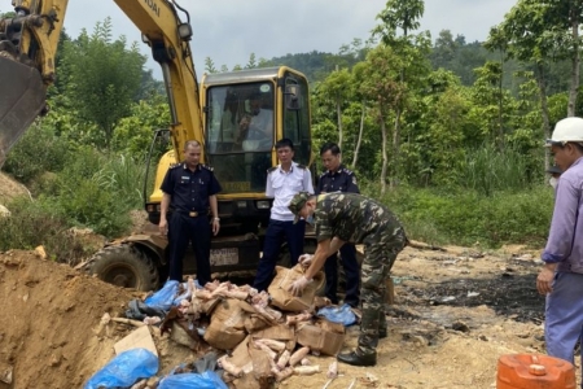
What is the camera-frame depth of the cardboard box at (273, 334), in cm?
552.0
